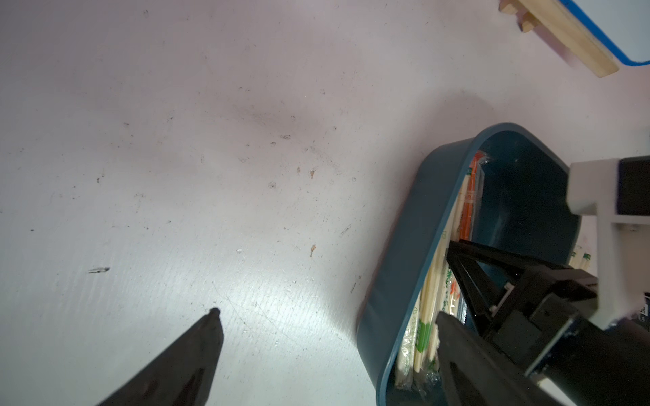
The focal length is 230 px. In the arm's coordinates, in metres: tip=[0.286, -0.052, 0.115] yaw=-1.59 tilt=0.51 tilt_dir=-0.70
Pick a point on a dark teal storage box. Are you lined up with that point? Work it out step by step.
Dark teal storage box: pixel (526, 223)
Spot straight below the gripper: (284, 254)
Offset right in the picture ≈ 0.264 m
Offset up in the picture ≈ 0.014 m
Picture right, in the arm's axes = (cos(yaw), sin(yaw)) = (cos(-1.59), sin(-1.59)) = (-0.019, -1.000)
Picture up, in the arm's axes = (-sin(yaw), cos(yaw)) = (1.000, -0.019)
Move = offset right × picture right + offset up × picture up = 0.264 × (-0.019, -1.000) + 0.014 × (1.000, -0.019) = (0.009, -0.264) m
Target = tip + move = (0.286, -0.052) + (0.009, -0.264) = (0.295, -0.316) m
Length of the move = √(0.009² + (-0.264)²) = 0.264 m
Lined up (within 0.02 m)? 0.264 ≥ 0.02, so no
